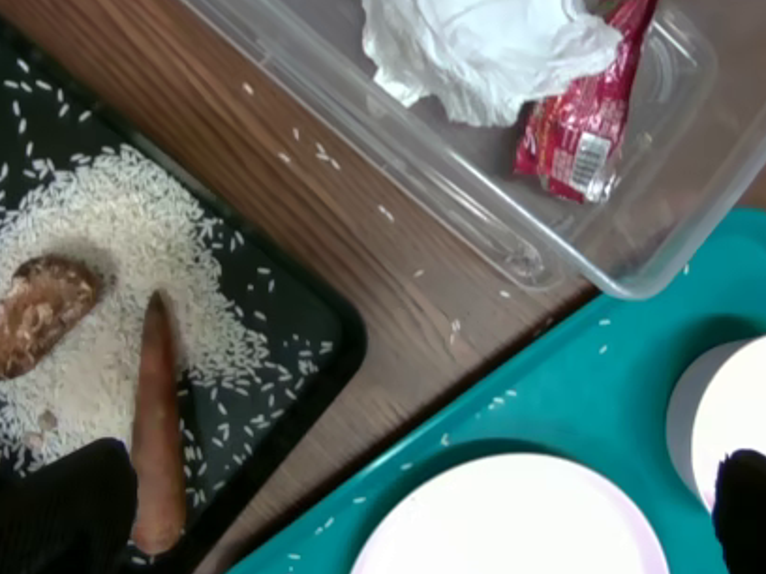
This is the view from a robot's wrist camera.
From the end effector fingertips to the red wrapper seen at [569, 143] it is 269 mm.
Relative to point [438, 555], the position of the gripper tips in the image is higher.
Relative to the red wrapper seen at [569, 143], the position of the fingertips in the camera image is lower.
